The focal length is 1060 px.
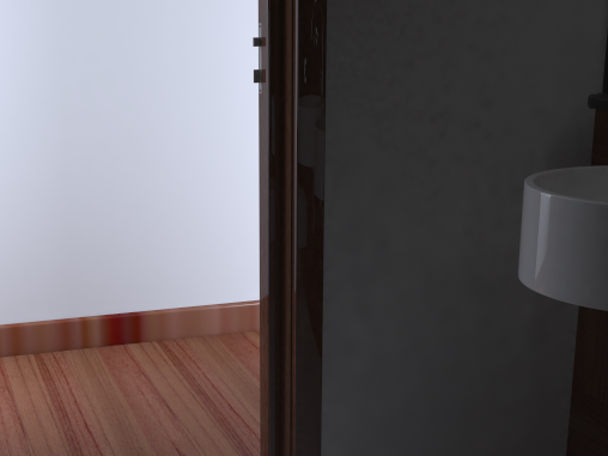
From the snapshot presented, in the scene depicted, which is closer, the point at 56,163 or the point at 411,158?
the point at 411,158

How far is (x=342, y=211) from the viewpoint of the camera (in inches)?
84.4

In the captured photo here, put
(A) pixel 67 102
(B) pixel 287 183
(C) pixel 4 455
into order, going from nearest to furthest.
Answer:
1. (B) pixel 287 183
2. (C) pixel 4 455
3. (A) pixel 67 102

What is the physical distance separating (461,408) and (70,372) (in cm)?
152

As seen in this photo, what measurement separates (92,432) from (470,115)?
141cm

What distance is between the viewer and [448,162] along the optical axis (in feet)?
7.24

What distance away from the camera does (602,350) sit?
7.60 feet

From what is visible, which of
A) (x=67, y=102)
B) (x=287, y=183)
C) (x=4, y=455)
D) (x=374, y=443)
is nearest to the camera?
(x=287, y=183)

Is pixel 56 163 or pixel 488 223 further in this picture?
pixel 56 163

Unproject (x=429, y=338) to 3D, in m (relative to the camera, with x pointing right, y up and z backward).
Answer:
(0.27, -0.24, -2.28)

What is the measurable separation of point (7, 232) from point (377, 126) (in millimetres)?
1766

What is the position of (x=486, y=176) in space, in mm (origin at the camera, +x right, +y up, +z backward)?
(375, 104, -2244)

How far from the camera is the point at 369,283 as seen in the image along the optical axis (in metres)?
2.20

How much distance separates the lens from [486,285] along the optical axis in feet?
7.54

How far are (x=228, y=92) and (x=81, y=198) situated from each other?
613mm

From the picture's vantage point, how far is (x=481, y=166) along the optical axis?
224 cm

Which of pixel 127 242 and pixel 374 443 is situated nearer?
pixel 374 443

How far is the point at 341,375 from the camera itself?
2.22 meters

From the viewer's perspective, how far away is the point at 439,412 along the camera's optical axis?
7.62ft

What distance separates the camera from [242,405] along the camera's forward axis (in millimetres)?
3131

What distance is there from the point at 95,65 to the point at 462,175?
5.45ft

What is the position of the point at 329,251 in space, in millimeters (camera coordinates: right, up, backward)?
(51, -49, -2151)

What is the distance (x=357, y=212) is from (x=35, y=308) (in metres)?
1.76
